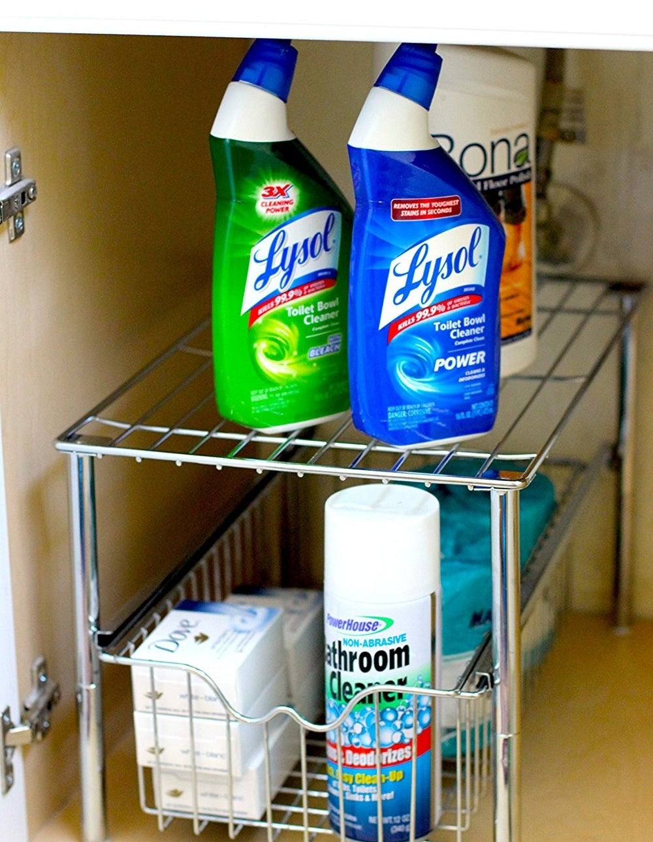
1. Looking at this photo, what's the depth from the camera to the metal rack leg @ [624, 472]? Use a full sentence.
Relative to the camera, the metal rack leg @ [624, 472] sits at a depth of 157.1 cm.
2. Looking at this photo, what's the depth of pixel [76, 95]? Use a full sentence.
Relative to the camera, pixel [76, 95] sits at a depth of 126.6 cm.
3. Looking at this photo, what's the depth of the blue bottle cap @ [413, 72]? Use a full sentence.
Relative to the camera, the blue bottle cap @ [413, 72] sits at a depth of 114.6 cm.
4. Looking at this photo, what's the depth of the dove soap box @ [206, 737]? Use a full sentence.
Relative to the camera, the dove soap box @ [206, 737] sits at a depth of 124.8 cm.
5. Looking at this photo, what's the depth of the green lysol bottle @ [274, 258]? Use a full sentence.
Relative to the camera, the green lysol bottle @ [274, 258] sits at a depth of 122.1 cm.
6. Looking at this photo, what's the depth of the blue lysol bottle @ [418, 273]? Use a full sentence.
Relative to the camera, the blue lysol bottle @ [418, 273] sits at a depth of 117.3 cm.
